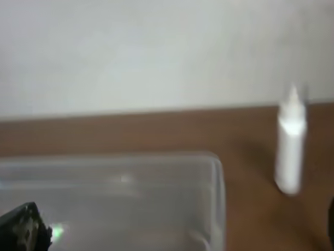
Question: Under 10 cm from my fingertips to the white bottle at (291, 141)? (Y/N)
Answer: N

